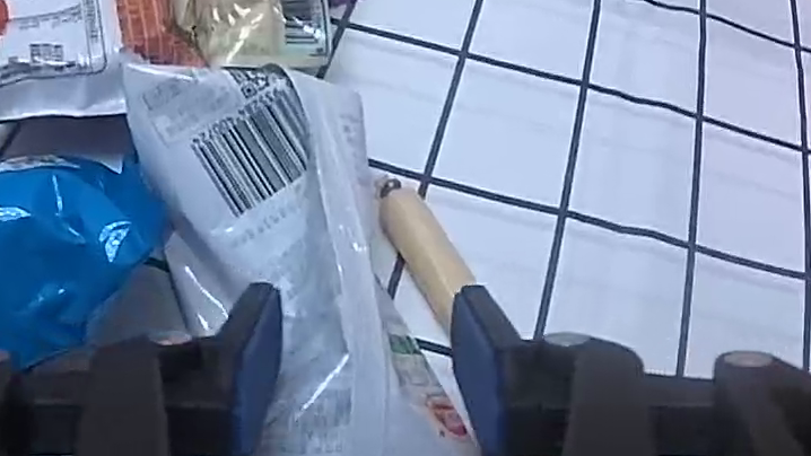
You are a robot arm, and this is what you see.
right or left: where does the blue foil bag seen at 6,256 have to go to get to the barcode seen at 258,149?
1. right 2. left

1

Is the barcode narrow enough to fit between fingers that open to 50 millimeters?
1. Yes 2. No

1

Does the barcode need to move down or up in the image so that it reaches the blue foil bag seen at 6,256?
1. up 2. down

2

